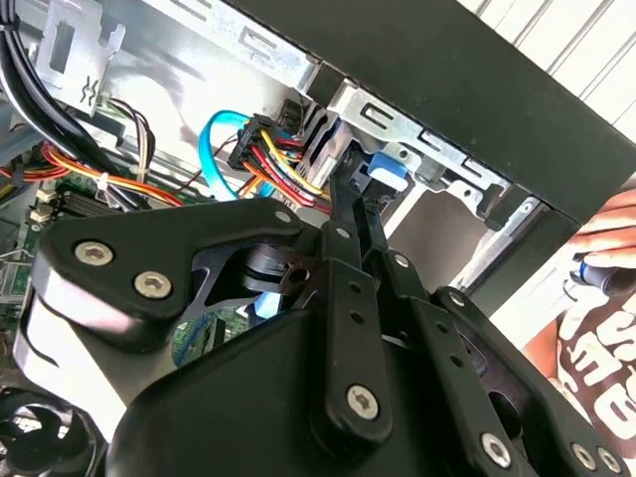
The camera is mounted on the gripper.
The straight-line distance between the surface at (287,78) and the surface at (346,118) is 25 mm.
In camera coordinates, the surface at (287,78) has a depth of 132 mm.
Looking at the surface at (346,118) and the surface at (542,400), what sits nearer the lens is the surface at (542,400).
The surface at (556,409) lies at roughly 86 mm from the camera.
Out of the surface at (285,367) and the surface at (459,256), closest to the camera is the surface at (285,367).
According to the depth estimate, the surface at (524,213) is 169 mm from the camera.
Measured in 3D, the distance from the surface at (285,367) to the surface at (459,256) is 148 mm.
